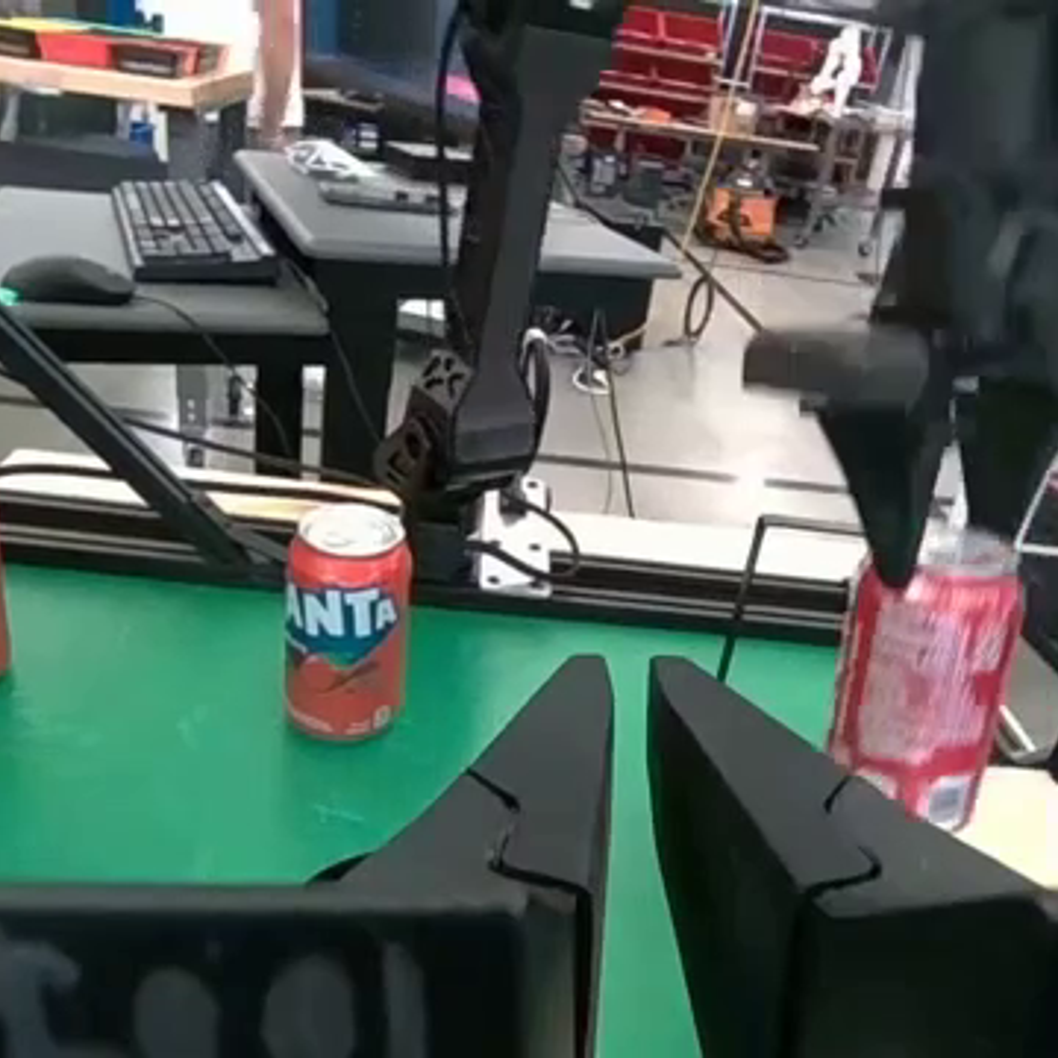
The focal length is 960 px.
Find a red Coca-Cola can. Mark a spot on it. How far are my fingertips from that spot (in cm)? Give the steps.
Where the fingertips would meet: at (628, 696), depth ≈ 10.9 cm
Red Coca-Cola can: at (930, 633), depth ≈ 35.7 cm
Forward = object depth - fingertip depth = 35.7 - 10.9 = 24.8 cm
Right of the fingertips ≈ 13.7 cm
Down from the fingertips ≈ 1.9 cm
Total distance = √(forward² + right² + down²) = √(24.8² + 13.7² + 1.9²) = 28.4 cm
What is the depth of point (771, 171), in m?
5.015
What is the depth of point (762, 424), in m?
3.550
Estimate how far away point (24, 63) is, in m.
2.230
